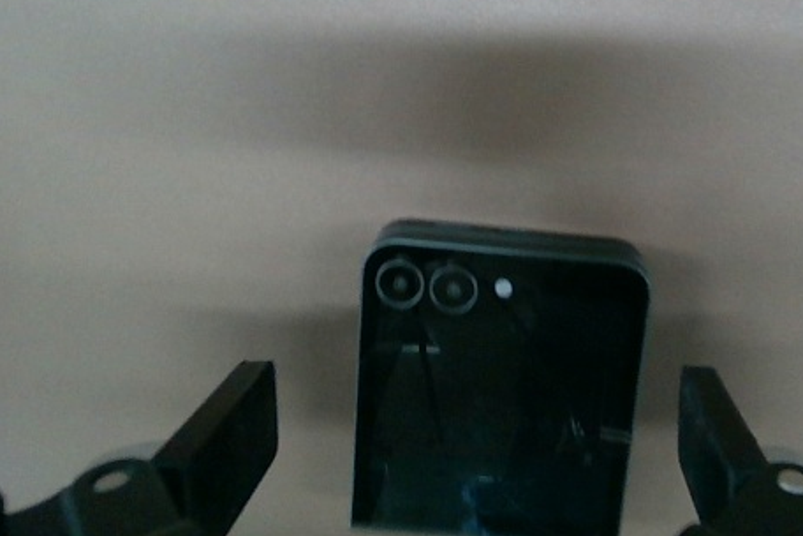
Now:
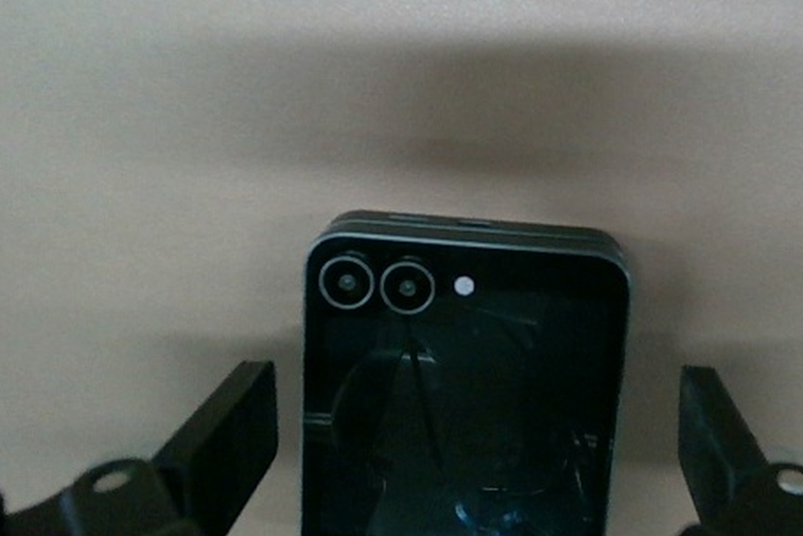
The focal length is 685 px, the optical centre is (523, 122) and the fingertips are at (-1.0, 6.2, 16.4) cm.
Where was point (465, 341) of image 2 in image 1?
[502, 337]
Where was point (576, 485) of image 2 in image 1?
[597, 476]
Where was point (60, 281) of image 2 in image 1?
[111, 257]
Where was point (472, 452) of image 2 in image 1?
[502, 442]
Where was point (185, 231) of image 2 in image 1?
[230, 214]
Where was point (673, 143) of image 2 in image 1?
[689, 135]
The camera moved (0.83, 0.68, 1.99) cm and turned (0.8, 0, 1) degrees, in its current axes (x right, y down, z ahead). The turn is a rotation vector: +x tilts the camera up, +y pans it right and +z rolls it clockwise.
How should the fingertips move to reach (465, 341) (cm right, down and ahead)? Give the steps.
In image 1: (502, 337)
Lens distortion: small
Without the rotation = (502, 337) rotated by (-0.8, 0, -1) degrees = (506, 348)
Disparity in x = 506 - 465 = 41 px
Pixels from centre = 506 - 523 = -17 px
Depth = (focal length · move right - pixels from centre · move ahead) / disparity = (685 · 0.83 - (-17) · 1.99) / 41 = (568.55 - (-33.83)) / 41 = 602.38 / 41 = 14.7 cm
Right of the camera = (x - centre x) · depth / focal length = (465 - 523) · 14.7 / 685 = -1.2 cm
Down from the camera = (y - centre y) · depth / focal length = (341 - 122) · 14.7 / 685 = 4.7 cm
From the fingertips = (right, down, depth) - fingertips = (-1.2, 4.7, 14.7) - (-1.0, 6.2, 16.4) = (-0.2, -1.5, -1.7) cm
Between the fingers? maybe
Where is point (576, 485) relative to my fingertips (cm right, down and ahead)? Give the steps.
In image 1: (597, 476)
Lens distortion: small
Without the rotation = (597, 476) rotated by (-0.8, 0, -1) degrees = (604, 487)
Disparity in x = 604 - 576 = 28 px
Pixels from centre = 604 - 523 = 81 px
Depth = (focal length · move right - pixels from centre · move ahead) / disparity = (685 · 0.83 - 81 · 1.99) / 28 = (568.55 - 161.19) / 28 = 407.36 / 28 = 14.5 cm
Right of the camera = (x - centre x) · depth / focal length = (576 - 523) · 14.5 / 685 = 1.1 cm
Down from the camera = (y - centre y) · depth / focal length = (485 - 122) · 14.5 / 685 = 7.7 cm
From the fingertips = (right, down, depth) - fingertips = (1.1, 7.7, 14.5) - (-1.0, 6.2, 16.4) = (2.1, 1.5, -1.9) cm
Between the fingers? maybe
